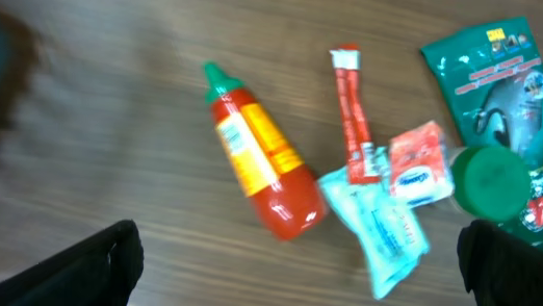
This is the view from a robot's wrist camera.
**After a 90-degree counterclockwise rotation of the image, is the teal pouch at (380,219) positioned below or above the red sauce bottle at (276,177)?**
above

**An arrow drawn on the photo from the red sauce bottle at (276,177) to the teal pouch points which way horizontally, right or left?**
right

